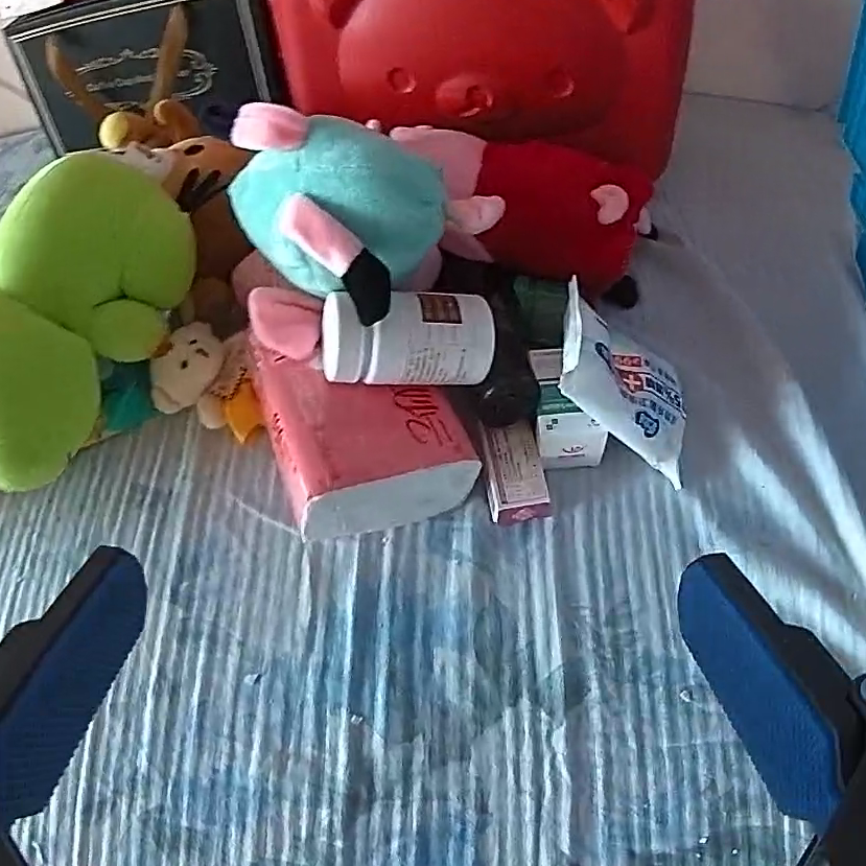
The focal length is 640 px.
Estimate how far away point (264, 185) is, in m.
0.28
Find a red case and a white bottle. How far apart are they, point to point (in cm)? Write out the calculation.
Red case: at (491, 8), depth ≈ 35.0 cm
White bottle: at (434, 338), depth ≈ 29.7 cm
Gap in the image plane ≈ 21.2 cm
Depth gap = 35.0 − 29.7 = 5.3 cm
Distance = √(gap in the image plane² + depth gap²) = √(21.2² + 5.3²) = 21.9 cm
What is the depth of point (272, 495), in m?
0.35
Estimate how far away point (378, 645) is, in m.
0.29
